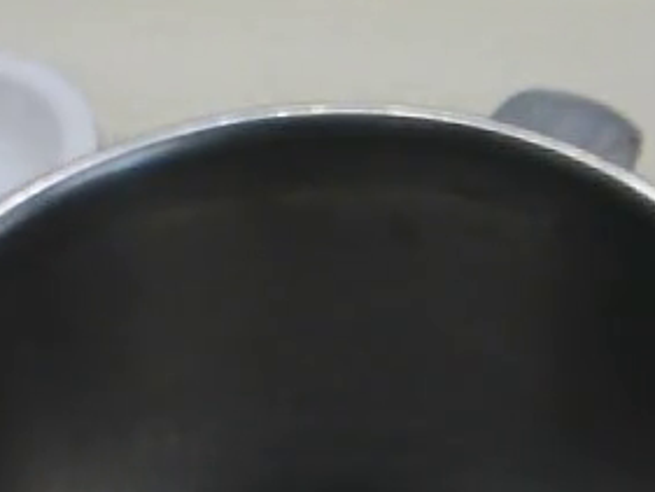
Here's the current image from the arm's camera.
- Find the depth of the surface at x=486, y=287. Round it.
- 10 cm
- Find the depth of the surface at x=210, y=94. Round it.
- 27 cm
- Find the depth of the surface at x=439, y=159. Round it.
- 10 cm
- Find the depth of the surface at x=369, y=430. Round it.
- 12 cm
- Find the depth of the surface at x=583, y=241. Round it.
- 10 cm
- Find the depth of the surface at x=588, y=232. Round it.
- 10 cm
